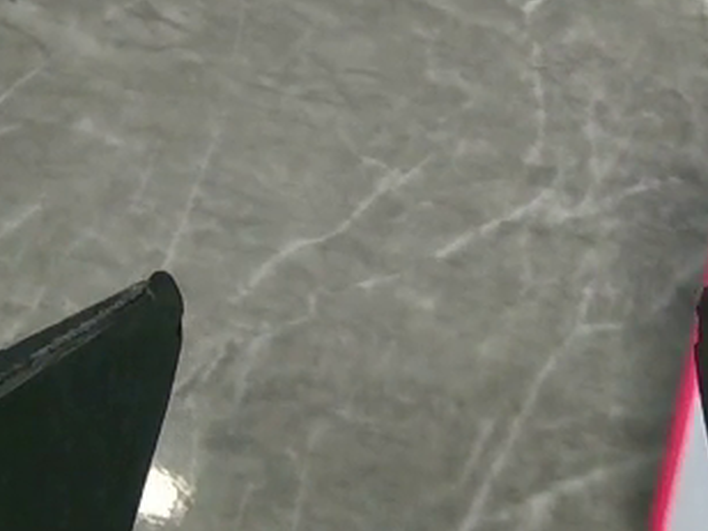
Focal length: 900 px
Pixel (545, 97) sits 20.1 inches from the camera.
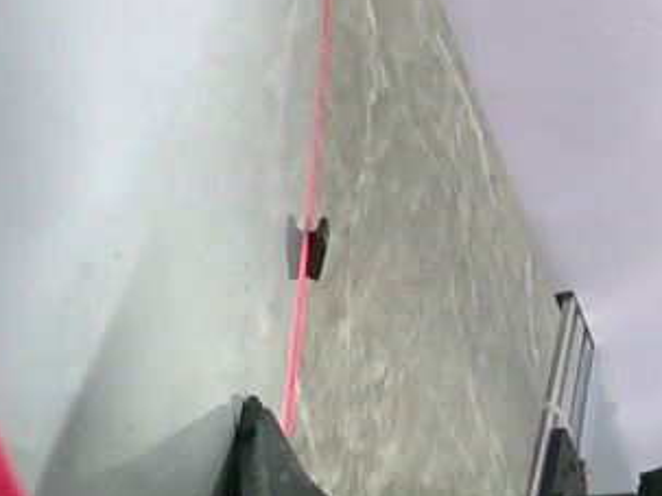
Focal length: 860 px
Pixel (499, 352) sits 26.5 inches from the camera.
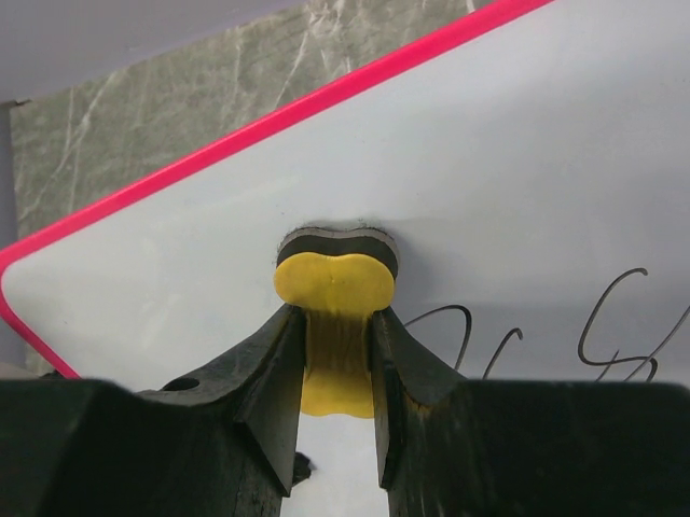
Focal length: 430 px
Pixel (392, 165) sits 4.9 inches from the camera.
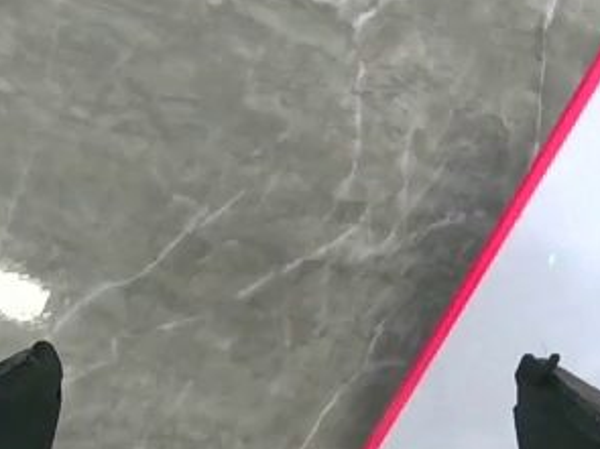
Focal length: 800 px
Pixel (19, 289) sits 15.1 inches from the camera.
